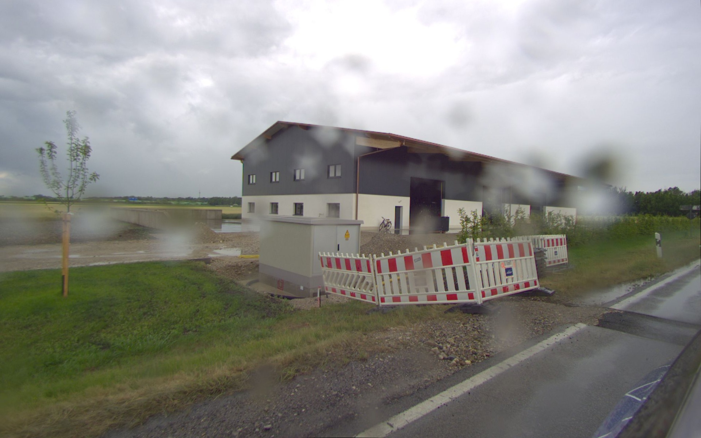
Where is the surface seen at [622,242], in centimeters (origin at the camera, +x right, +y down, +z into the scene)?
(1728, 163, 2261)

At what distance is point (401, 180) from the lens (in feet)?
113

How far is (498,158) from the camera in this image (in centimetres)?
3661

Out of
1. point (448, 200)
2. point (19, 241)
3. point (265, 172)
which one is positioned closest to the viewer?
point (19, 241)

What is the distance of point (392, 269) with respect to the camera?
275 inches

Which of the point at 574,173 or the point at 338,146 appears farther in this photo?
the point at 574,173

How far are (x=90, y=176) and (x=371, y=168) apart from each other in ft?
83.4

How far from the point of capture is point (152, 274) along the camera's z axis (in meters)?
9.85

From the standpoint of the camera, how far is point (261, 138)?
4245 cm

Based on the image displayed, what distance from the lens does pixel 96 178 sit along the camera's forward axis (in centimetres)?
807

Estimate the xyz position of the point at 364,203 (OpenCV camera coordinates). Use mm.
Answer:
(1612, -935, 31530)

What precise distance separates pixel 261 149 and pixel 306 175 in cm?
1017

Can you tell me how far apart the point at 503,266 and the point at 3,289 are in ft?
37.6

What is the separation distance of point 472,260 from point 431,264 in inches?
29.9

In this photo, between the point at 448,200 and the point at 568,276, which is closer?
the point at 568,276

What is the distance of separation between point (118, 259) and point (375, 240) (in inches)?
404

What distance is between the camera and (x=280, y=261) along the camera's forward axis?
11613 mm

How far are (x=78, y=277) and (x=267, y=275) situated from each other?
16.9 feet

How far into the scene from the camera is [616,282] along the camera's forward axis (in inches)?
316

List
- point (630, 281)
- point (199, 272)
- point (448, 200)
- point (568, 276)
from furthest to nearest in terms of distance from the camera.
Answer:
point (448, 200) → point (199, 272) → point (568, 276) → point (630, 281)

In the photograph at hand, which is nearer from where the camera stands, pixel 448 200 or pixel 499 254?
pixel 499 254

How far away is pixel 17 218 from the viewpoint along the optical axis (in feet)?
120

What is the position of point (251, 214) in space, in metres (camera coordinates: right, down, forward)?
(-11.88, -0.01, 45.36)
